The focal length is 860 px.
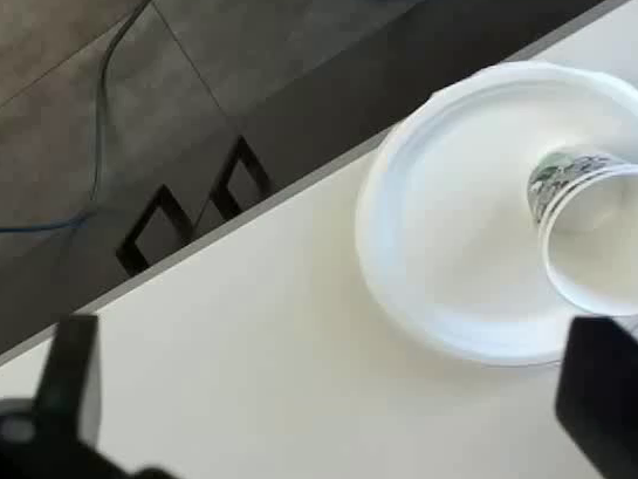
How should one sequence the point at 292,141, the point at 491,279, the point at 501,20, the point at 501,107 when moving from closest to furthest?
the point at 501,107, the point at 491,279, the point at 501,20, the point at 292,141

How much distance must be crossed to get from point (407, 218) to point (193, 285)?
0.174 metres

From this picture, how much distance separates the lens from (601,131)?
2.051 ft

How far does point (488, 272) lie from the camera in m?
0.665

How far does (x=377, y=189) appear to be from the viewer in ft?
2.076

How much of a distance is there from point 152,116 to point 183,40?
14.4 cm

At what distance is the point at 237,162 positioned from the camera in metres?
0.882

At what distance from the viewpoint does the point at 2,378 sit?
720 millimetres

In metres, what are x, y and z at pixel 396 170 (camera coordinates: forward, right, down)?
(0.635, 0.053, -0.049)

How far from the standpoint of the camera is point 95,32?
146.1cm

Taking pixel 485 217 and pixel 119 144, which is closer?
pixel 485 217

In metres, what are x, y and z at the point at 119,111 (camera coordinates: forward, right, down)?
(1.506, -0.356, -0.230)

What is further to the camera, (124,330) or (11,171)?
(11,171)

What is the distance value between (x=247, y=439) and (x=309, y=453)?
0.053 m

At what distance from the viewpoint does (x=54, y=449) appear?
0.356 ft

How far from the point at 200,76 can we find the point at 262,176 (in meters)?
0.590

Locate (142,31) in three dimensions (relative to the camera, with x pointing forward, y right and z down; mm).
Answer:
(1457, -304, -360)

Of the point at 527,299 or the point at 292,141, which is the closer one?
the point at 527,299

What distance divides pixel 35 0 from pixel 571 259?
44.68 inches

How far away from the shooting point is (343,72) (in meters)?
1.221

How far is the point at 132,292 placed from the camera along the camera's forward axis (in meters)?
0.685

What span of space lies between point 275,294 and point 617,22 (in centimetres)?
30.1

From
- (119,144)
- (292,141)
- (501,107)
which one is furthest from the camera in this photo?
(119,144)
